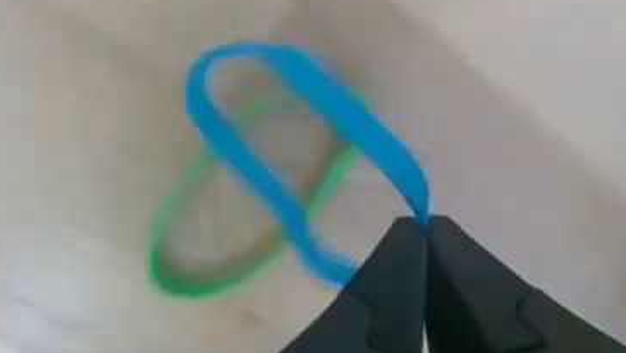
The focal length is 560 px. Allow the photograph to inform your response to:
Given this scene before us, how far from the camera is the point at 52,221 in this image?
148 mm

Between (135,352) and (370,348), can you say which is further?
(135,352)

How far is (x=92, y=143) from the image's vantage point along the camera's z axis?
0.454 ft

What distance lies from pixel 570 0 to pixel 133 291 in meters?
0.137

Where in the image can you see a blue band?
(305,148)

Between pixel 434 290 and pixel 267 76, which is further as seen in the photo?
pixel 267 76

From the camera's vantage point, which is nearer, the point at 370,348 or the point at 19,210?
the point at 370,348

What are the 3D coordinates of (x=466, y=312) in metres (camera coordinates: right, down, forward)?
(0.019, 0.017, 0.068)

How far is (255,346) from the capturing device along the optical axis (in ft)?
0.563

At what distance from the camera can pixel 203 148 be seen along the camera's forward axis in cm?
14.0

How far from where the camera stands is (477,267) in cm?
7.7

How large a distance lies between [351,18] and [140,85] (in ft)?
0.168

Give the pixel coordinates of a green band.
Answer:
(219,226)

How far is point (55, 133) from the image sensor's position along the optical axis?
0.137 meters

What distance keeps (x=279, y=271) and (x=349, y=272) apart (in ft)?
0.065

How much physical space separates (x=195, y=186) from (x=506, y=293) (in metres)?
0.094

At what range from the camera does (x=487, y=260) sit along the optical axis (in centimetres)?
7.9

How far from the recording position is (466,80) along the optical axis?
0.442 ft

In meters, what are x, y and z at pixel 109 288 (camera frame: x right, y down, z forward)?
(-0.055, 0.030, 0.159)
